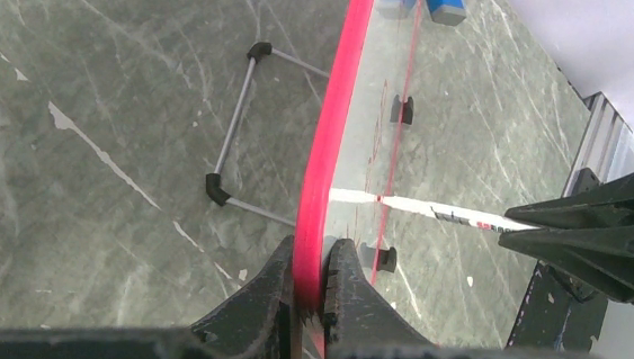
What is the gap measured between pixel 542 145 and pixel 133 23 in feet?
1.69

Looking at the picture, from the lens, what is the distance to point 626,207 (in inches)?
9.82

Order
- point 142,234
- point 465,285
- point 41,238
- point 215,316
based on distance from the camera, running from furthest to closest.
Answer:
point 465,285, point 142,234, point 41,238, point 215,316

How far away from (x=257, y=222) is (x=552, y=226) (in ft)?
0.68

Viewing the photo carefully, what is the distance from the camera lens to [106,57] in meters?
0.35

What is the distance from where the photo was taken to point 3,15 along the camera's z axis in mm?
323

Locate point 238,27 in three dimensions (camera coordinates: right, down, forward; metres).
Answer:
(-0.066, -0.129, 0.418)

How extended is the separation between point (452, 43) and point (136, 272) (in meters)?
0.46

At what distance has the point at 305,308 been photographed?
10.7 centimetres

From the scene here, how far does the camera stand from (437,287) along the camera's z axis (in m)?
0.46

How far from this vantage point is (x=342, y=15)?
1.620 feet

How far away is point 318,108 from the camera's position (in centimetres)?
43.8

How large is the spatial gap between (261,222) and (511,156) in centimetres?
35.8

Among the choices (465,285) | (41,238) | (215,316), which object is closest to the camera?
(215,316)

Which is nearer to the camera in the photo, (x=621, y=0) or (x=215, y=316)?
(x=215, y=316)

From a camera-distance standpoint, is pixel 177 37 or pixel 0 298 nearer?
pixel 0 298

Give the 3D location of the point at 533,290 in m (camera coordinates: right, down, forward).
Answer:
(0.240, 0.124, 0.525)

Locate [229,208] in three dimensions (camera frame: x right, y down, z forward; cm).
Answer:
(-6.4, 2.2, 36.3)

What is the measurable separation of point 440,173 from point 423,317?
0.15 meters

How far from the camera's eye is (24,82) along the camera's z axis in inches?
12.46

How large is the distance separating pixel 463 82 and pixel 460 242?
0.672ft

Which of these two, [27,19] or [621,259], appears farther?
[27,19]

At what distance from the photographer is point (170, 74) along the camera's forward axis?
0.37 m
